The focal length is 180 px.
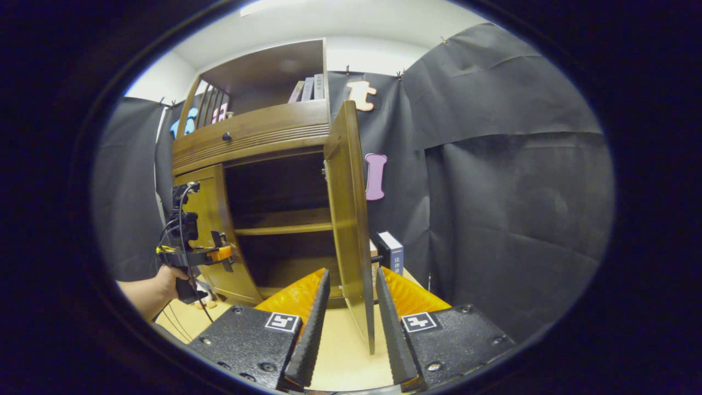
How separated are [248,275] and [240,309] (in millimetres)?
483

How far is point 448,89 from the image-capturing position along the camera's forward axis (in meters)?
0.593

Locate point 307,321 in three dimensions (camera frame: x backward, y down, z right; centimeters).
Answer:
(-6.8, 6.8, -2.2)

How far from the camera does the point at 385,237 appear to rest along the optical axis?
0.549m

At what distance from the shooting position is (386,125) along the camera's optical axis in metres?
1.061

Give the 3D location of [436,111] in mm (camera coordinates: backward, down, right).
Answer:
(-747, -550, 452)

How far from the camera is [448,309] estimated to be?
63 mm

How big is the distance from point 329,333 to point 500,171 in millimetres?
852

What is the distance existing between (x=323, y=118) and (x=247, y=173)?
485mm

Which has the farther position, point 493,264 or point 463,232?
point 463,232

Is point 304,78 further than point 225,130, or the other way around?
point 304,78

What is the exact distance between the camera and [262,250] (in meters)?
0.762

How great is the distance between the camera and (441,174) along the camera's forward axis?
0.927m

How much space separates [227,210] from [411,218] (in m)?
1.083

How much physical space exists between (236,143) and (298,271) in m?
0.578

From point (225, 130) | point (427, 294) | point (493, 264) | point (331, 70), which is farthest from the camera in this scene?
point (331, 70)

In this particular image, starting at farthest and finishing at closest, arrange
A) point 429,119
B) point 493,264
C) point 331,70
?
point 331,70, point 429,119, point 493,264

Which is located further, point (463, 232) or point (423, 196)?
point (423, 196)

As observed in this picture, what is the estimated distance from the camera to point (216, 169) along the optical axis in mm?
369

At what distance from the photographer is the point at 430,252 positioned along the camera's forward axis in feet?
3.665

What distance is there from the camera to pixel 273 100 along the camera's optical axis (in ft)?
2.313

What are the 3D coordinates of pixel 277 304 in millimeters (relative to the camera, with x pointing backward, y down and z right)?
(-81, 69, -44)

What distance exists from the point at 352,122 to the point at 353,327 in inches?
23.92
